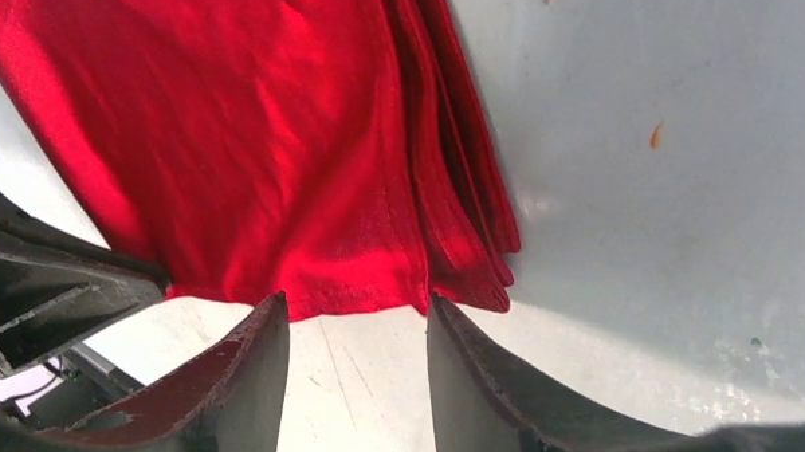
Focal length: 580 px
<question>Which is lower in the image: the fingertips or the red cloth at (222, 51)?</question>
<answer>The fingertips are lower in the image.</answer>
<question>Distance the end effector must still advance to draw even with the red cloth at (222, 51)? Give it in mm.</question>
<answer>Around 74 mm forward.</answer>
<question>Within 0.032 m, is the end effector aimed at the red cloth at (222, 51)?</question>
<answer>no</answer>
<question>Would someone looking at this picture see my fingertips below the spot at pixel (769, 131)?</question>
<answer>Yes.</answer>
